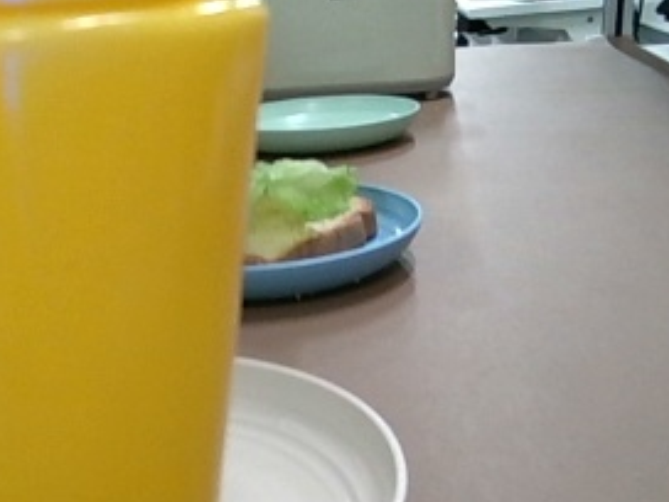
[INFO] closer one (the surface at (377, 397), the surface at (623, 148)): the surface at (377, 397)
[INFO] estimated depth of the surface at (146, 259): 81 mm
[INFO] point-to-point distance the surface at (623, 148)–the surface at (662, 340): 430 mm
[INFO] extra depth of the surface at (389, 306) over the surface at (234, 84): 428 mm
[INFO] true distance the surface at (146, 259) to the surface at (234, 84): 17 mm
[INFO] the surface at (662, 340) depth: 453 mm
[INFO] depth reading for the surface at (281, 92): 1150 mm
